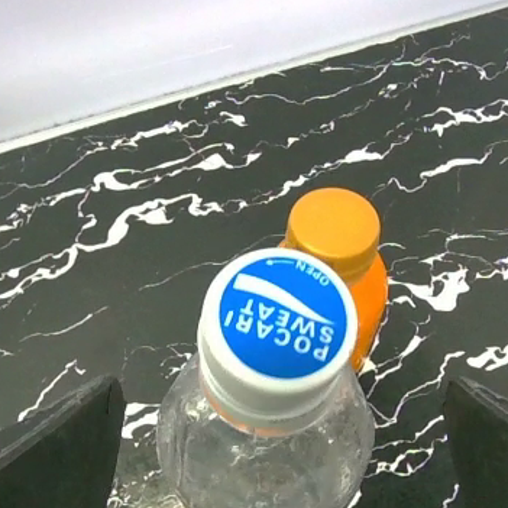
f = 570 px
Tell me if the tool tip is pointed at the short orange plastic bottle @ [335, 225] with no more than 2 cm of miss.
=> nope
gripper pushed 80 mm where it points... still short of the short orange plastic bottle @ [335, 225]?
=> yep
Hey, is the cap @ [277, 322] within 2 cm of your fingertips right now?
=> nope
